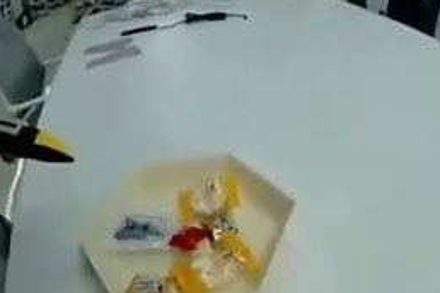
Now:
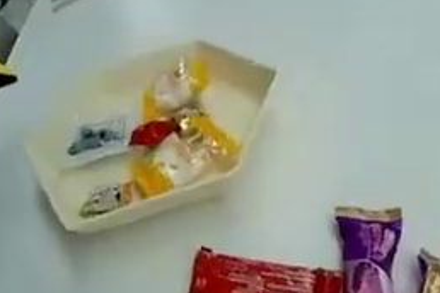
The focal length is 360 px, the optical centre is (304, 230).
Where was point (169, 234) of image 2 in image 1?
out of view
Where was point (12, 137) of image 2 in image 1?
[52, 199]
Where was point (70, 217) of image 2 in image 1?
out of view
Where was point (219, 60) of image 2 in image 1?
[246, 179]
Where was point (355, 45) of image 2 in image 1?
[359, 171]
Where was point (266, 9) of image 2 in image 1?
[287, 120]
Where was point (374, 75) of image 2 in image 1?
[371, 205]
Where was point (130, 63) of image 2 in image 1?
[170, 164]
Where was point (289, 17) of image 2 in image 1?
[305, 134]
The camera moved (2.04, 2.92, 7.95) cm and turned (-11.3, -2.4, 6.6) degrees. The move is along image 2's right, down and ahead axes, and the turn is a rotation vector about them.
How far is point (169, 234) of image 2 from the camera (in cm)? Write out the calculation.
Same point in image 1: out of view, so can't triangulate
Depth by eye: about 22.8 cm
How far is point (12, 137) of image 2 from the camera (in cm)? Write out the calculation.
Same point in image 1: (52, 199)
Lens distortion: too large to triangulate
Depth by eye: about 30.2 cm
